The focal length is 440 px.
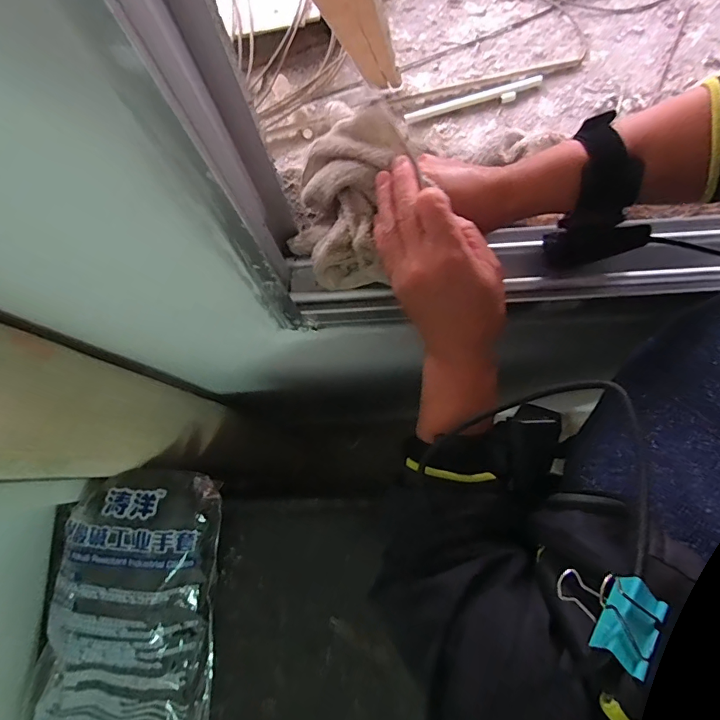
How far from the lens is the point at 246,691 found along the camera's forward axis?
44.1cm

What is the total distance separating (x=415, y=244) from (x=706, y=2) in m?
2.09

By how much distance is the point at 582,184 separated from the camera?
0.30 metres

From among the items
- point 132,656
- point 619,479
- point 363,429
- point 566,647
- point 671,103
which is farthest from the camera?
point 363,429

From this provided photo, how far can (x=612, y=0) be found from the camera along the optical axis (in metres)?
1.59

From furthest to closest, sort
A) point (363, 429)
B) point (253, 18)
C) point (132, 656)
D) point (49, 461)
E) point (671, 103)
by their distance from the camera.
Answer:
1. point (253, 18)
2. point (363, 429)
3. point (132, 656)
4. point (49, 461)
5. point (671, 103)

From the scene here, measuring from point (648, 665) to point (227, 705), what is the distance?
0.43 meters

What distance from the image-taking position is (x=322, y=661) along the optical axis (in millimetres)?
430

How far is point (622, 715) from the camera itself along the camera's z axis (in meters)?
0.16

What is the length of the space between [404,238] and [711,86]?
0.660ft

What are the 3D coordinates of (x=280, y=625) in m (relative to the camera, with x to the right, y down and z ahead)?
(-0.081, 0.271, 0.451)

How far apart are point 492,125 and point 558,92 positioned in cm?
27.0

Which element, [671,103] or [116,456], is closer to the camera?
[671,103]

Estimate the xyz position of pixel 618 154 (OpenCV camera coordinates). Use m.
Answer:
(0.168, -0.133, 0.286)

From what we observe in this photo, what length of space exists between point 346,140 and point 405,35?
162.6cm

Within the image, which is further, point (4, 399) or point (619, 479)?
point (4, 399)

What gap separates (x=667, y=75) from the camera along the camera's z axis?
4.937ft

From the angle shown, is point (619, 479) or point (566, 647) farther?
point (619, 479)

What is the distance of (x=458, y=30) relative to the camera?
5.231 feet

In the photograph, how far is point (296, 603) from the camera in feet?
1.50

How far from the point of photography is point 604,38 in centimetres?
156.0

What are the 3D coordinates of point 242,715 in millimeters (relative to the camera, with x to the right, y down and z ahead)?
(-116, 352, 437)

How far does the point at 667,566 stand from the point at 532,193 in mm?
238
